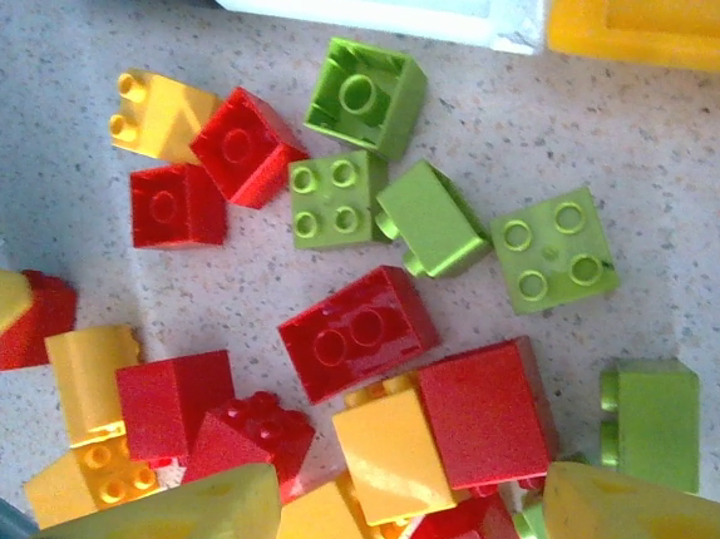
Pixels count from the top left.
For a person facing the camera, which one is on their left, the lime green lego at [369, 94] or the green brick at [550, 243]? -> the green brick
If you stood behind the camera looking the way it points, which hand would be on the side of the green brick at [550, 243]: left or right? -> right
